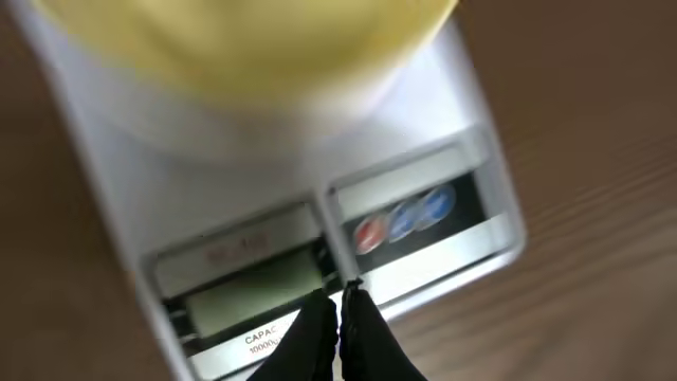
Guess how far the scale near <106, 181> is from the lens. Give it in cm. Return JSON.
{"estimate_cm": 12.6}
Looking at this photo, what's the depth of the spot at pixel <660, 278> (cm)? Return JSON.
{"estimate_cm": 18.2}
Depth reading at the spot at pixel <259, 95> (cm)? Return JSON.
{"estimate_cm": 7.8}
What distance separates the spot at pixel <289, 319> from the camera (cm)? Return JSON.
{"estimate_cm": 13.8}
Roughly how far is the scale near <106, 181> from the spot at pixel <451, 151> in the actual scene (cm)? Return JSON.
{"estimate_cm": 13.7}
